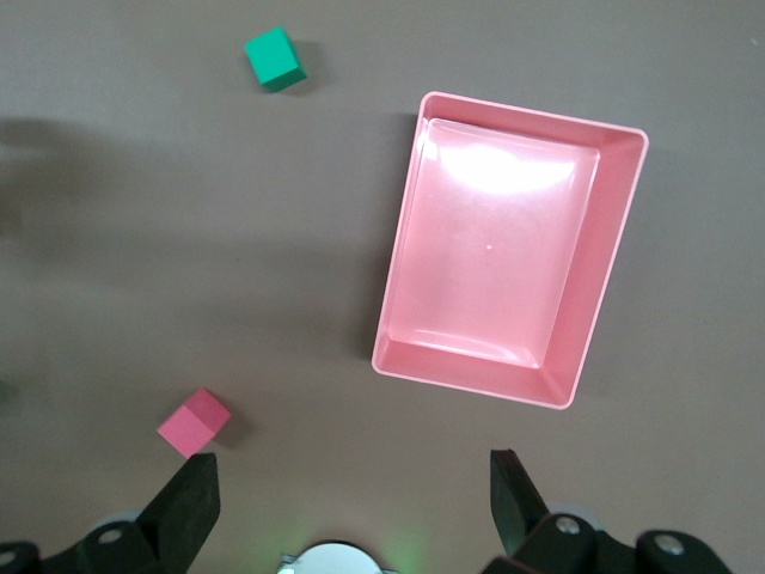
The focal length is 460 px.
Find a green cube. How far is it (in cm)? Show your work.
Position in the image: (271, 54)
Endpoints: (253, 70), (296, 50)
Apparent size = √((296 − 253)² + (70 − 50)²) = 47 px
Real size ≈ 5.5 cm
Depth = focal length × real size / apparent size = 460 × 5.5 / 47 = 53.8 cm
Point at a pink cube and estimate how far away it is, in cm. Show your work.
Position in the image: (200, 417)
Endpoints: (173, 445), (217, 401)
Apparent size = √((217 − 173)² + (445 − 401)²) = 62 px
Real size ≈ 8.1 cm
Depth = focal length × real size / apparent size = 460 × 8.1 / 62 = 60.1 cm
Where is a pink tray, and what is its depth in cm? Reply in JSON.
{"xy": [519, 194], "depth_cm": 59.2}
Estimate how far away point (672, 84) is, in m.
0.56
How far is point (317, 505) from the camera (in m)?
0.70
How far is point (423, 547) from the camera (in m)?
0.71
